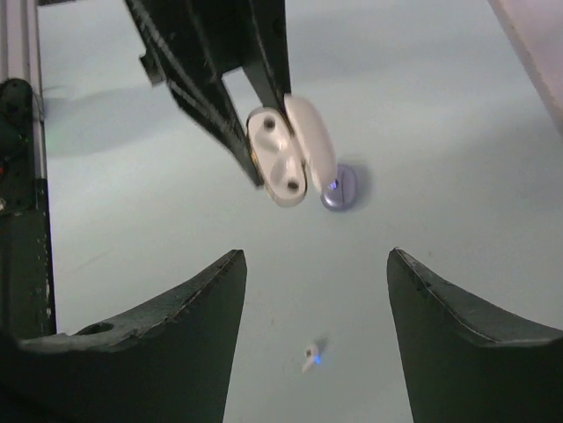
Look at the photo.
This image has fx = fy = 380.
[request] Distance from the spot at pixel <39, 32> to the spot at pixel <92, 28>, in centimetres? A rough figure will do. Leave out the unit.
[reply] 8
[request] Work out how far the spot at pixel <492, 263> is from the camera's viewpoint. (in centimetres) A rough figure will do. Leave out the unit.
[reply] 45
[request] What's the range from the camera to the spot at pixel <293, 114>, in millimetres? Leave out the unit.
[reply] 193
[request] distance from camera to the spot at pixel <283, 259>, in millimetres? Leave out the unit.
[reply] 470
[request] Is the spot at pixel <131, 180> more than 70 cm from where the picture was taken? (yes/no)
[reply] no
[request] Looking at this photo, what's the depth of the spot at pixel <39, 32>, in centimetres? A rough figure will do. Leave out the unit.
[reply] 61
